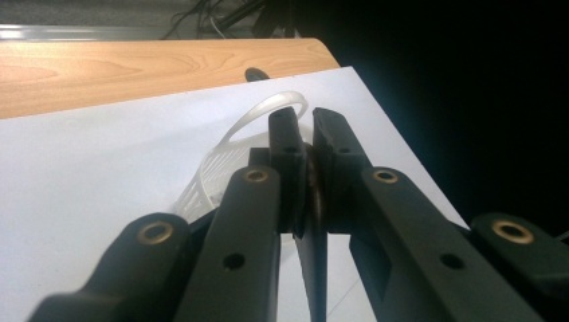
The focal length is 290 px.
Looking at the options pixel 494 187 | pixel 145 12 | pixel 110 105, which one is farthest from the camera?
pixel 145 12

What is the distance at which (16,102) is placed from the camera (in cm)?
26.3

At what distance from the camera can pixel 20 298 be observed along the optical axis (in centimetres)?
19.1

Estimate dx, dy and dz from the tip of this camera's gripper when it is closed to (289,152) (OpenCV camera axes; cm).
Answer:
(-0.3, 0.2, -1.8)

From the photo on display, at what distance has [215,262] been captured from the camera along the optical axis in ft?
0.177

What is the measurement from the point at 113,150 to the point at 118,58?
14.0 cm

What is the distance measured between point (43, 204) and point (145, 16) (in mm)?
1345

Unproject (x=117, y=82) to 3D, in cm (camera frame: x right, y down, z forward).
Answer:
(-18.9, -8.9, 32.8)

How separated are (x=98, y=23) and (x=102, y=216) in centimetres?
124.2

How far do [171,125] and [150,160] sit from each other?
1.96 inches

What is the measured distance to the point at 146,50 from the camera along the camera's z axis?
1.221ft

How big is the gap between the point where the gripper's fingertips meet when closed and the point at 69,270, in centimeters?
21.1

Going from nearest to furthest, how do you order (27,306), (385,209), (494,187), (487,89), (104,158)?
1. (385,209)
2. (27,306)
3. (104,158)
4. (487,89)
5. (494,187)

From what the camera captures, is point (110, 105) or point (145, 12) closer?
point (110, 105)

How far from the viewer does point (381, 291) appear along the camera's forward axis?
6.9 cm

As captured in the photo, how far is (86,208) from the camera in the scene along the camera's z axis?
0.236 metres

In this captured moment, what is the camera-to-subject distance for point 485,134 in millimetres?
812

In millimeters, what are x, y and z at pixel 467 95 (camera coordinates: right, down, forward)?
(515, -184, 814)

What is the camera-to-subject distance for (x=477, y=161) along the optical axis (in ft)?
2.775

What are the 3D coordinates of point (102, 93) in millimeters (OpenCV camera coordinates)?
(-196, -73, 312)

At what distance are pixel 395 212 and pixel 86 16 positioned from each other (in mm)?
1458

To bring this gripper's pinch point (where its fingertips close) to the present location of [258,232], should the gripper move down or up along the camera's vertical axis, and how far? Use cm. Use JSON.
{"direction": "down", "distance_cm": 2.0}

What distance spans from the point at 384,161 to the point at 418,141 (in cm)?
47.0

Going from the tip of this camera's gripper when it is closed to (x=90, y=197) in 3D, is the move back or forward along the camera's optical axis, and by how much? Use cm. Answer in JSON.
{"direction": "forward", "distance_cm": 13.3}

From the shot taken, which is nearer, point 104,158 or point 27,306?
point 27,306

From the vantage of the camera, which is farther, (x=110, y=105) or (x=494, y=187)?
(x=494, y=187)

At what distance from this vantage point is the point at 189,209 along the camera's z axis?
23.7 centimetres
